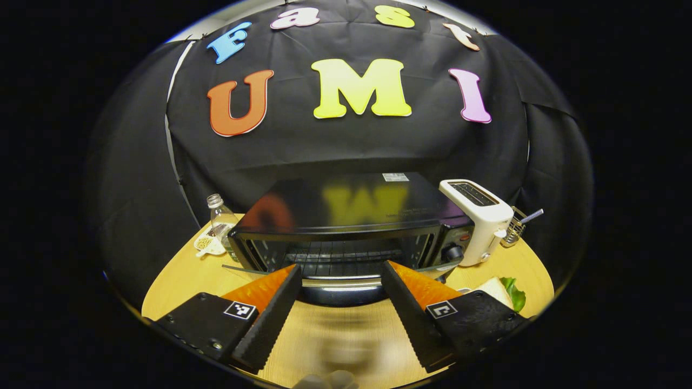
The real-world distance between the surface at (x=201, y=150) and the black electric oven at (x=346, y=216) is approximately 728 mm.
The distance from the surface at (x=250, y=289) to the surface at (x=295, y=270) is 49 mm.
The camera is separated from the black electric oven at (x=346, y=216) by 202 mm.
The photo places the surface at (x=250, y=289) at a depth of 90 mm.
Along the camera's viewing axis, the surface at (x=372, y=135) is 530 mm out.
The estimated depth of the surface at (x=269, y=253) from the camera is 243 mm.
